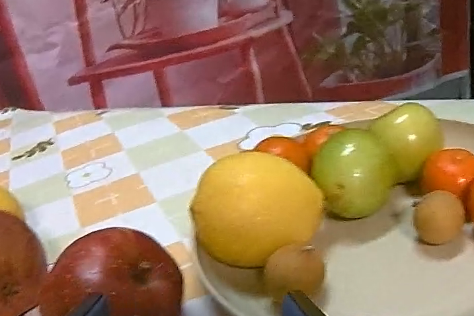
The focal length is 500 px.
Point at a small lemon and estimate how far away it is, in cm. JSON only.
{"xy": [252, 205], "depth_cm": 22.1}
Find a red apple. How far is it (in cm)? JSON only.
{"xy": [124, 265], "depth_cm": 19.6}
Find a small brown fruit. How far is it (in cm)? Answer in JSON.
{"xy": [440, 211], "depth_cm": 21.1}
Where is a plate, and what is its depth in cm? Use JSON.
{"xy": [381, 277], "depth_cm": 21.8}
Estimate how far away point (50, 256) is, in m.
0.312
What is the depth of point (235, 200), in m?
0.223
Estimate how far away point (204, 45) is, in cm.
94.3
